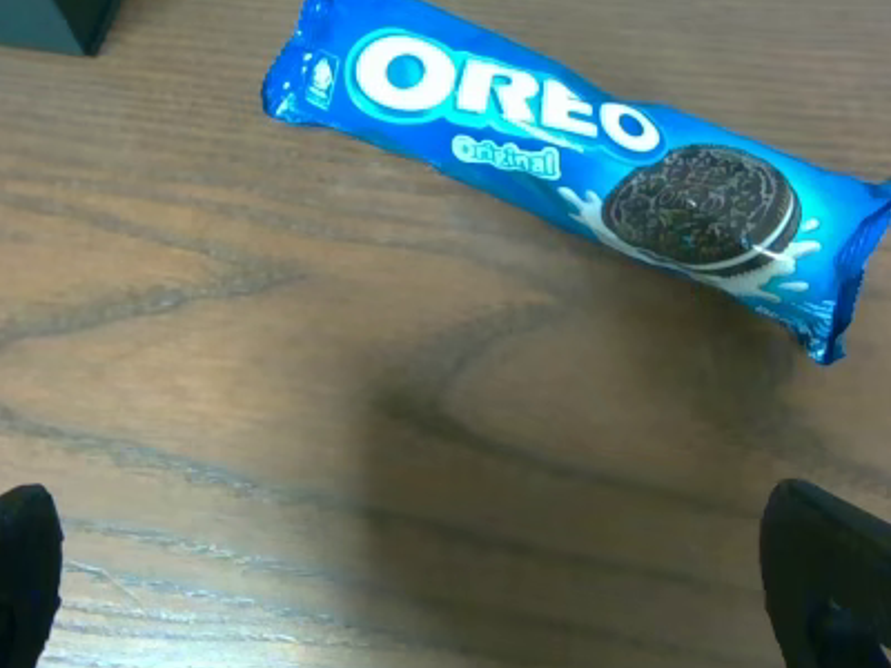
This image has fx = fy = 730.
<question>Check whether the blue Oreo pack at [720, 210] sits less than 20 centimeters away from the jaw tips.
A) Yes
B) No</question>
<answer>A</answer>
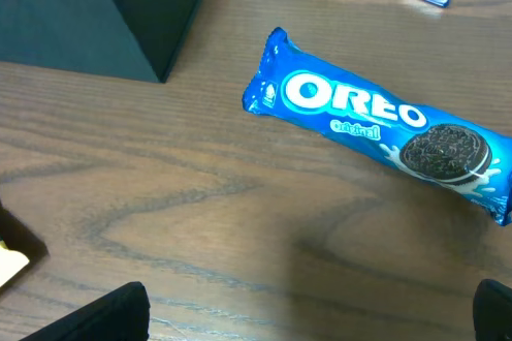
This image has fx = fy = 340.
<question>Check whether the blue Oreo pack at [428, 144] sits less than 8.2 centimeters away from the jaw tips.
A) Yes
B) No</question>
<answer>B</answer>
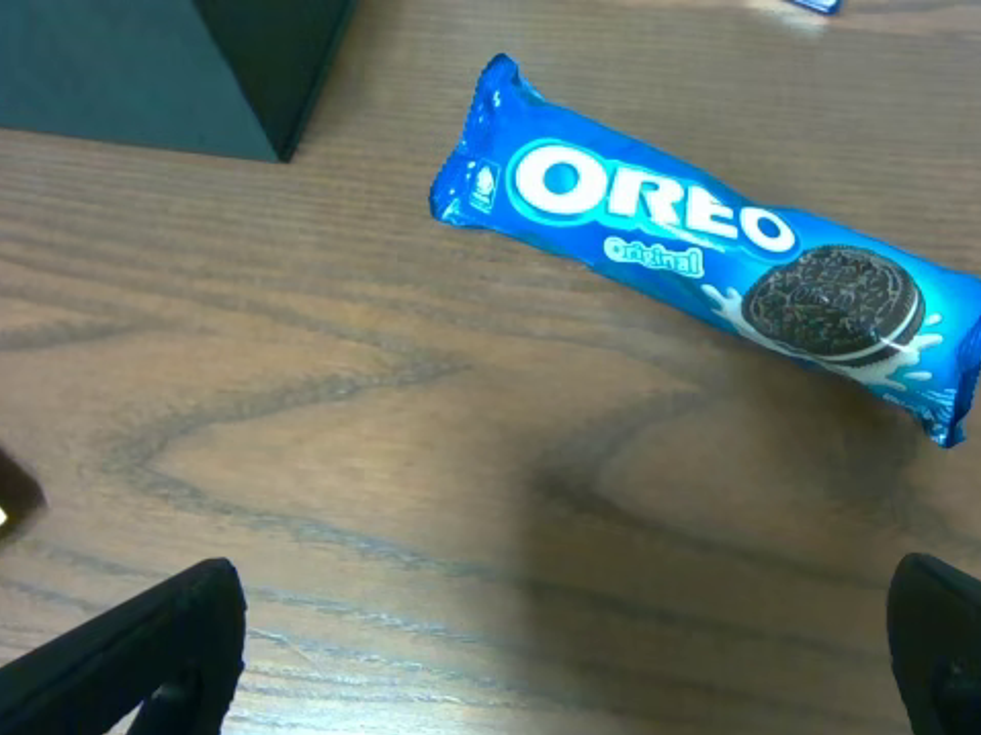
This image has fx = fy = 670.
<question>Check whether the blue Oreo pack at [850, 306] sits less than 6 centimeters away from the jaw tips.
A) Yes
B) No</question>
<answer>B</answer>
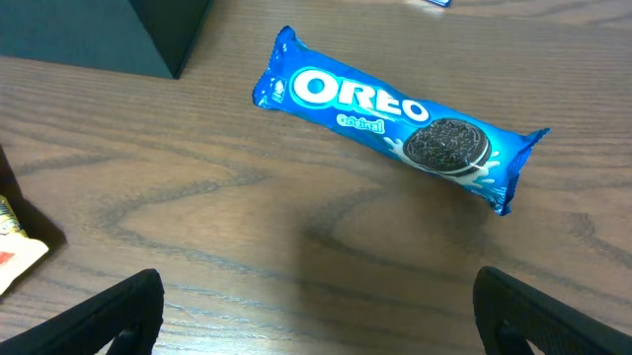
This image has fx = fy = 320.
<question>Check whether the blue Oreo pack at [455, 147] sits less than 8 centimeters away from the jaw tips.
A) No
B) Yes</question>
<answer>A</answer>
